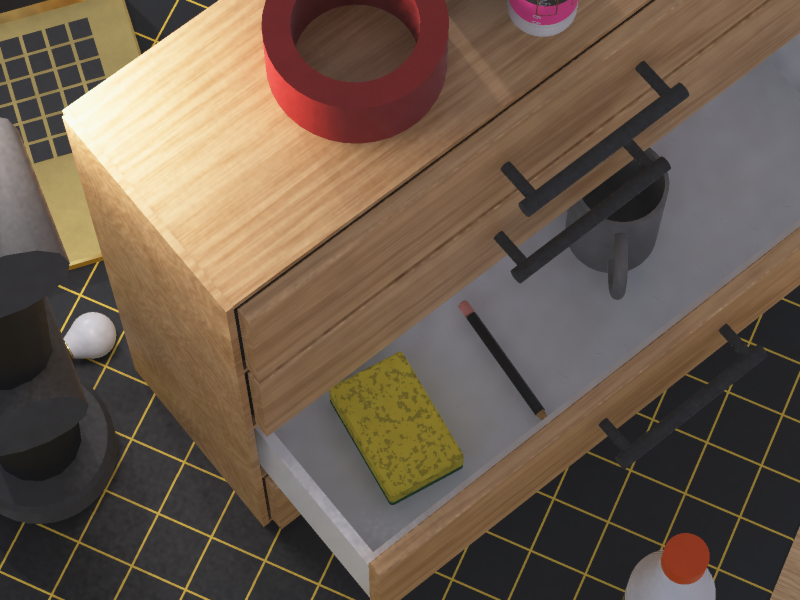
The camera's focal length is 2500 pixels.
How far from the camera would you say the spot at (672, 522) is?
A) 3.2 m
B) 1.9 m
B
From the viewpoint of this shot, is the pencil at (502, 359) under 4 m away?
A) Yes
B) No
A
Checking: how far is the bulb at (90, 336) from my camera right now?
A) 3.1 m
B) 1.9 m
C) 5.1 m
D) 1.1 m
B
